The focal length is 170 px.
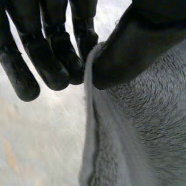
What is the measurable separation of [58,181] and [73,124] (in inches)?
6.55

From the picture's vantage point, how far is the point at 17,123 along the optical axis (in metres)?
0.515

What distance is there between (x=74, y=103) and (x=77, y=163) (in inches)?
7.49

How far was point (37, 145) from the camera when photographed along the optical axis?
485 millimetres

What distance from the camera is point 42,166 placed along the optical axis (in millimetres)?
457

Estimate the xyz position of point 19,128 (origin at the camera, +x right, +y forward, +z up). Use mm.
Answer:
(-231, 507, -111)

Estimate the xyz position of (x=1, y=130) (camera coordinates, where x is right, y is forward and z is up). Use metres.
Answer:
(-0.287, 0.501, -0.116)

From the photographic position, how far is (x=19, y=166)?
1.483 feet

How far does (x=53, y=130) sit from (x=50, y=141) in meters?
0.033

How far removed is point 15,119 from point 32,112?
57 millimetres

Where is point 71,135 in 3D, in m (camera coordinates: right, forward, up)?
(-0.066, 0.506, -0.129)

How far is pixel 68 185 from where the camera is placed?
438 millimetres

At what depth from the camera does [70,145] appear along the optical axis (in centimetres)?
49.1

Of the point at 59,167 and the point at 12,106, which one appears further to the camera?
the point at 12,106

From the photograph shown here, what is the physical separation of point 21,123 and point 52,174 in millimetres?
184

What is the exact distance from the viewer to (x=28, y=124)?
515 mm

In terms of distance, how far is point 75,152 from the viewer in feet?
1.583

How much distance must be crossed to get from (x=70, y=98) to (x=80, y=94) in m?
0.035

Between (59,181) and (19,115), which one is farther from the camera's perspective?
(19,115)

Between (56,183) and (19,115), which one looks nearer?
(56,183)

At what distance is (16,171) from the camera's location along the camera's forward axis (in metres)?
0.443
